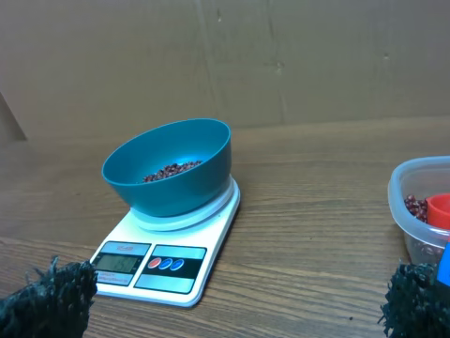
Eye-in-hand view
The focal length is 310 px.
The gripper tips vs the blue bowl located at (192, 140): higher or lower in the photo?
lower
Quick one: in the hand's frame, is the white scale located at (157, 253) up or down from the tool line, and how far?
16 centimetres down
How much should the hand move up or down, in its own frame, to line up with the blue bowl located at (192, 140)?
8 centimetres down
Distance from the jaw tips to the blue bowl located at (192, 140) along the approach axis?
37 centimetres
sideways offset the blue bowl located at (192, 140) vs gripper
8 centimetres left
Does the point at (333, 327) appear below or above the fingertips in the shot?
below
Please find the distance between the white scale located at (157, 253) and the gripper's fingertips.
28 centimetres
